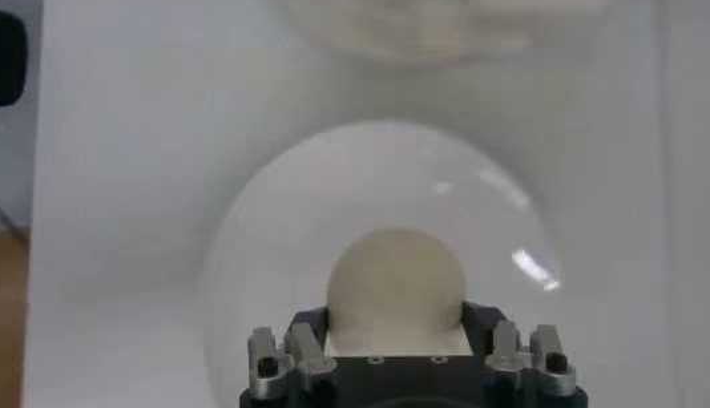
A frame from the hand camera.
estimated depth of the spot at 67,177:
34.5 cm
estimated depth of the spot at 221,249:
33.9 cm
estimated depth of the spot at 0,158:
82.7 cm
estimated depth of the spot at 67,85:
35.3 cm
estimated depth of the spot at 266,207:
35.1 cm
